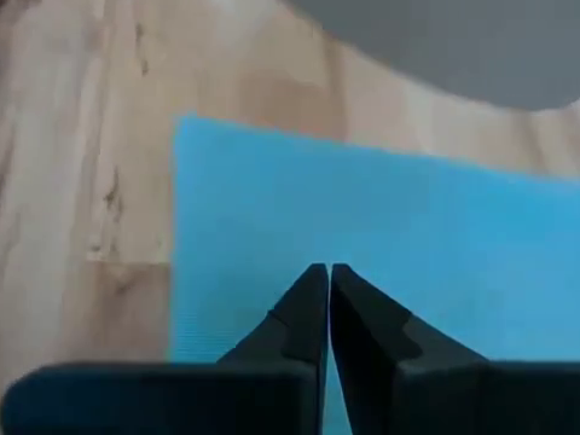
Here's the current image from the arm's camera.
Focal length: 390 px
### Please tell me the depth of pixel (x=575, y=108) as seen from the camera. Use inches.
9.5 inches

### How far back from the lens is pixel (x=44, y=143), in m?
0.126 meters

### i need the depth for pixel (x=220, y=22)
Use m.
0.170 meters

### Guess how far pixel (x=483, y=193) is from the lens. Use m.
0.184 meters

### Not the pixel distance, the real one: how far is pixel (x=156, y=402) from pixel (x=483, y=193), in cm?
18.5 centimeters

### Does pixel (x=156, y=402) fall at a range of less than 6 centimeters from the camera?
Yes

